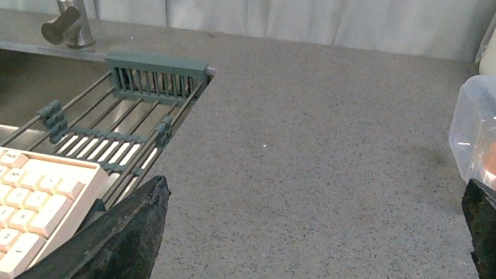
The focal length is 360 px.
How far in the gripper's pointing direction does the white keyboard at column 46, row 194 lie beyond the fingertips?
A: 25.6 cm
B: 16.4 cm
B: 16.4 cm
Relative to my fingertips, how far to the side is the white keyboard?
A: right by 21.9 cm
B: left by 21.9 cm
B: left by 21.9 cm
How much up or down, in gripper terms, separates the jaws' aim from the white keyboard?
A: down by 14.6 cm
B: up by 14.6 cm
A: down by 14.6 cm
